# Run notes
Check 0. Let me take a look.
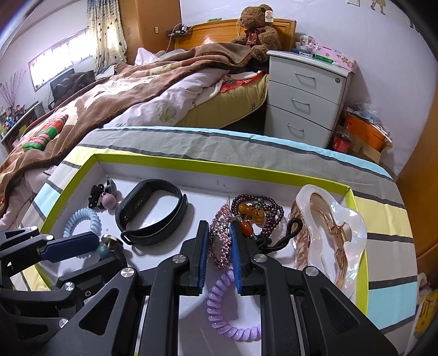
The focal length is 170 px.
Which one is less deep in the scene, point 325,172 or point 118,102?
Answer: point 325,172
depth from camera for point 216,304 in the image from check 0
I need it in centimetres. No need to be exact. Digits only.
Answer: 9
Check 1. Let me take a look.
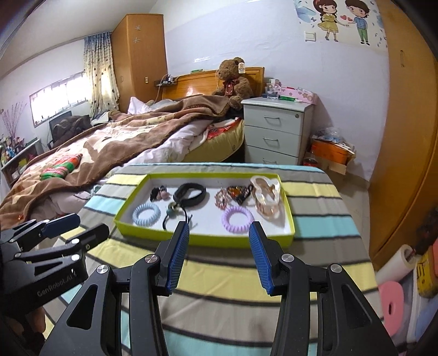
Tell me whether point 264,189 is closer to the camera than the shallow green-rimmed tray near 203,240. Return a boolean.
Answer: false
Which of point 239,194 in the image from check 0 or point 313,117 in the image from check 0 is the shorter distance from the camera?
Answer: point 239,194 in the image from check 0
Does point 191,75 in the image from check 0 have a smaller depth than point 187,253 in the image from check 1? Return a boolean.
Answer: false
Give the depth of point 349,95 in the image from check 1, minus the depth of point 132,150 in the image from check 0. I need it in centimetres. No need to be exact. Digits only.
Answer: 62
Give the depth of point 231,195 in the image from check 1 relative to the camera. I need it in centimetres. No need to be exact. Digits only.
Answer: 30
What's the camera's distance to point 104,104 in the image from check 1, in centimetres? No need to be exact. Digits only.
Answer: 201
